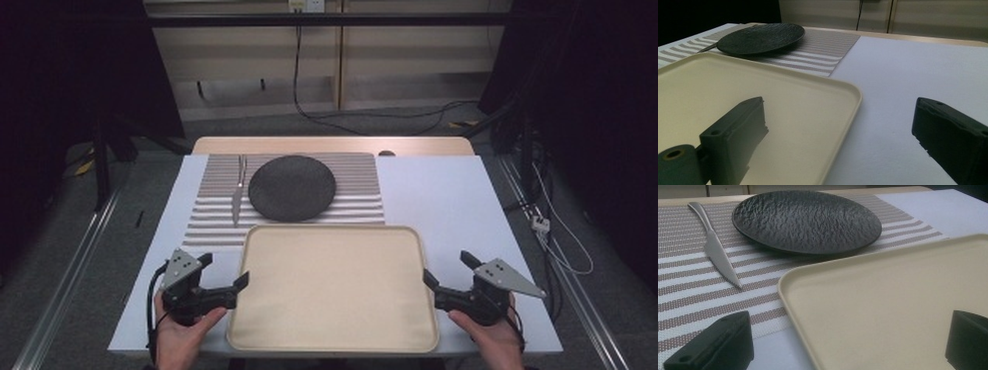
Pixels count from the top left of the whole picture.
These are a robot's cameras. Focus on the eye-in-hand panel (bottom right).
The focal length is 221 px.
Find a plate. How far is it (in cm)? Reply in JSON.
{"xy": [807, 219], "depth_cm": 33.7}
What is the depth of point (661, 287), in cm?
21.0
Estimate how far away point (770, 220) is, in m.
0.317
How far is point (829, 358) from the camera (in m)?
0.177
